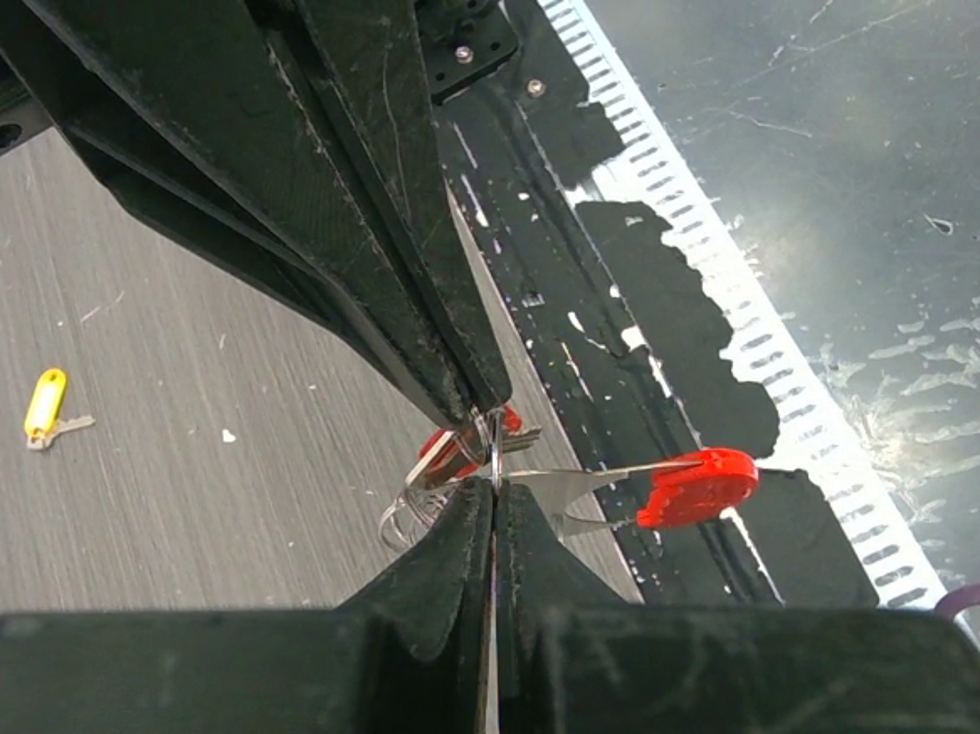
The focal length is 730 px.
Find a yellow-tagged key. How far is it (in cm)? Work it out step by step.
Location: (39, 424)
Edges: (34, 443), (55, 367)
Span in pixels = sqrt((55 - 34)^2 + (443 - 367)^2) = 79 px
Physical span: about 5.4 cm
Depth = focal length * physical span / span in pixels = 730 * 5.4 / 79 = 49.9 cm
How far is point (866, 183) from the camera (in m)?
0.386
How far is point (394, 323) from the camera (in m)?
0.112
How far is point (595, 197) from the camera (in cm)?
42.6
